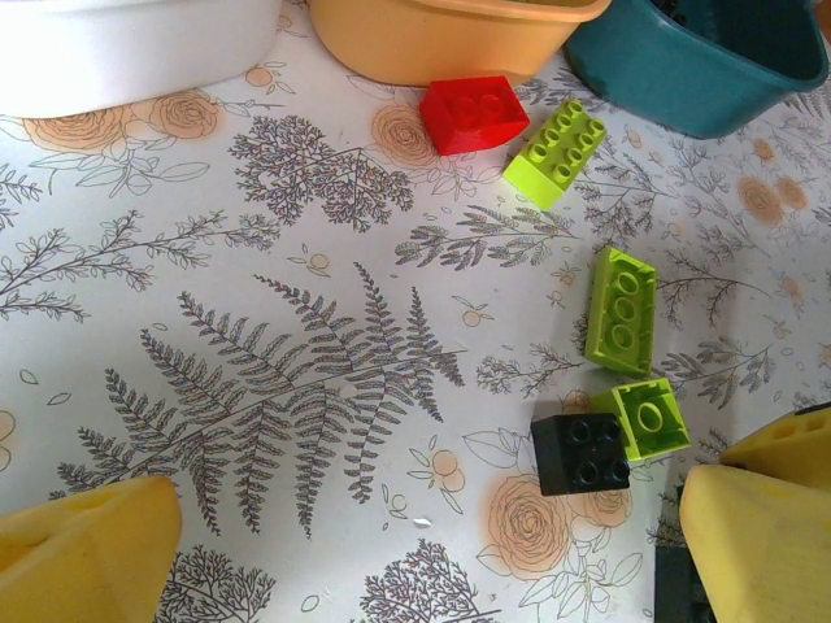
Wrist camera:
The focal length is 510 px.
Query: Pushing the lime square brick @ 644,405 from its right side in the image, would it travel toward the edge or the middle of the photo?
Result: The middle.
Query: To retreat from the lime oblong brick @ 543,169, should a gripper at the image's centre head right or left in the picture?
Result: Left.
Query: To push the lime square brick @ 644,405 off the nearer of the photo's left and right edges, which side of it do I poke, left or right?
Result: Left.
